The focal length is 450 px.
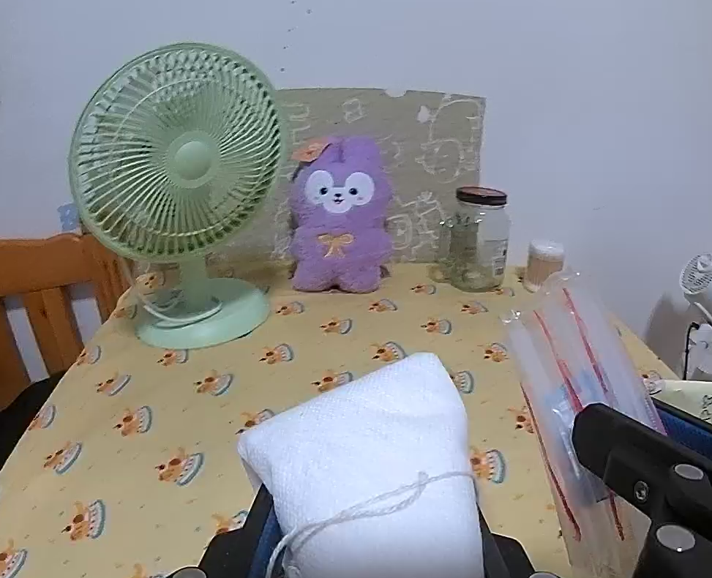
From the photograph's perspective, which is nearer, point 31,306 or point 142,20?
point 142,20

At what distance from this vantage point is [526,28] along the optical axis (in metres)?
0.598

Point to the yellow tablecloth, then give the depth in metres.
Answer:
[182, 422], 0.361 metres

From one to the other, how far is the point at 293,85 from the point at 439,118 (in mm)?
220

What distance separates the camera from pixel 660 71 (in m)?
0.619

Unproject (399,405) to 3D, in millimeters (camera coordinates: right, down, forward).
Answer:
(11, 31, 116)

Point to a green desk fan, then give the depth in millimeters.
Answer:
(182, 191), 383 millimeters

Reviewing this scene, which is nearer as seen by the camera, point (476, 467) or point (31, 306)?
point (476, 467)

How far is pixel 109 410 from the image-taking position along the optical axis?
37.4 centimetres

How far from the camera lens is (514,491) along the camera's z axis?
0.287 meters

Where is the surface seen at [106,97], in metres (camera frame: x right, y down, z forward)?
(-0.213, -0.178, 0.326)

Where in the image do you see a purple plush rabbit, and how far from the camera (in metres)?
(339, 219), 0.592 metres

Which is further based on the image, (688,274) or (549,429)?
(688,274)

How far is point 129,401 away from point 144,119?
264 mm

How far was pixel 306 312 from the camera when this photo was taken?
56.2cm

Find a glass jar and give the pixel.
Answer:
(478, 237)

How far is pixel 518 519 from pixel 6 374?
0.927 metres

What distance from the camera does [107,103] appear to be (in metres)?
0.329

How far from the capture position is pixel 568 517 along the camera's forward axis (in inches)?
4.73

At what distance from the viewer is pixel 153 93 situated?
13.70 inches

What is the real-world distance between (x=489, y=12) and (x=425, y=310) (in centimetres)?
48.1

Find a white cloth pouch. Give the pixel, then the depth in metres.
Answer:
(378, 497), 0.086 metres
